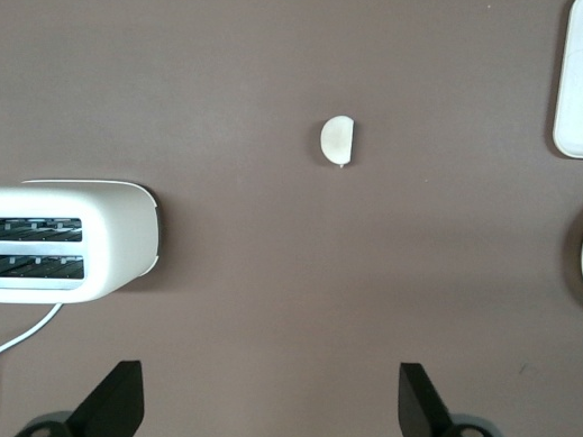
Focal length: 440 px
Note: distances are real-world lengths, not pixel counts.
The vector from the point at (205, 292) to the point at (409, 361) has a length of 0.32 meters.
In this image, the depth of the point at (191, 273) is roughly 0.64 meters.
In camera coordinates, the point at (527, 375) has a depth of 0.63 meters.
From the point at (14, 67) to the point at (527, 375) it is 0.86 meters.
